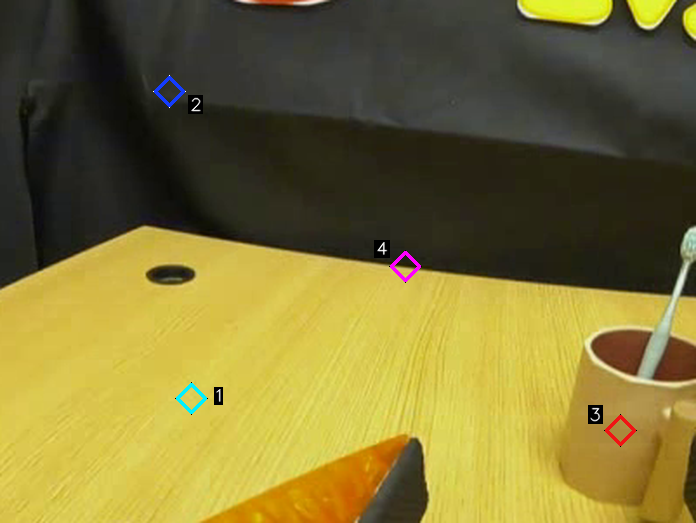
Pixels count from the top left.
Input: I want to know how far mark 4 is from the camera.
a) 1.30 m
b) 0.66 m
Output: b
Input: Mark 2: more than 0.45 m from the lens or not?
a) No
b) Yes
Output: b
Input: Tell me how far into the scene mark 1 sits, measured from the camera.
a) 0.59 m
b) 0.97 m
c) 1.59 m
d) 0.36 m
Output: d
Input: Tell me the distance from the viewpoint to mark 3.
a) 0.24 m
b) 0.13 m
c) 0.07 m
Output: a
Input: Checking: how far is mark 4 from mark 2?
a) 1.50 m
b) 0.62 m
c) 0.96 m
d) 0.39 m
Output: d
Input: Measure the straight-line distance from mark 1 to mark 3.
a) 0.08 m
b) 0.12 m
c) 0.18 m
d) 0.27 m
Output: d
